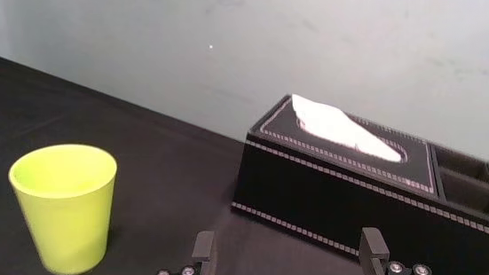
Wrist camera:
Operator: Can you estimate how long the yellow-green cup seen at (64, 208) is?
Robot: around 9.5 centimetres
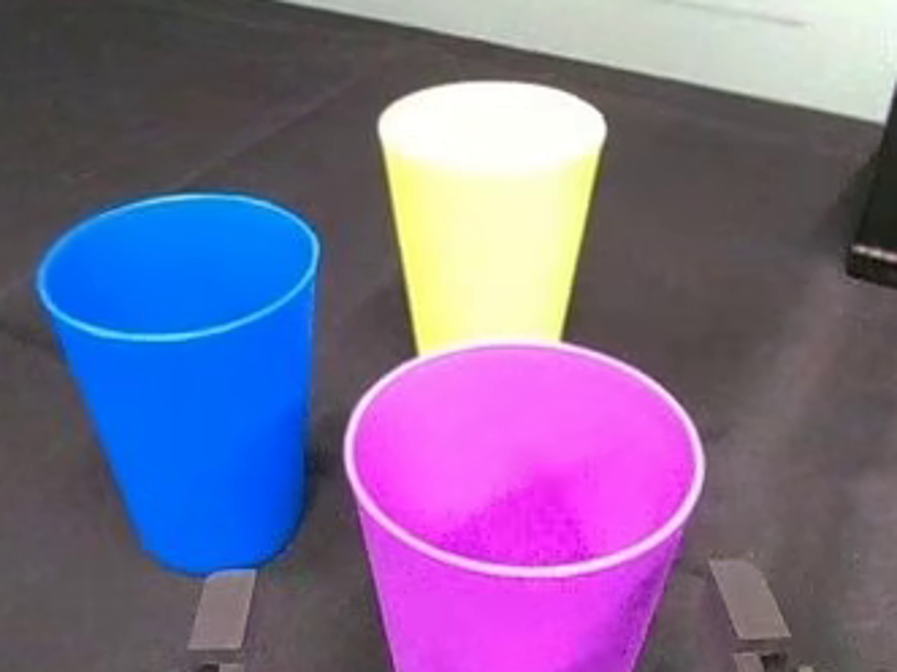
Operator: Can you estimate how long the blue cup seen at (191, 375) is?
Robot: around 9.4 centimetres
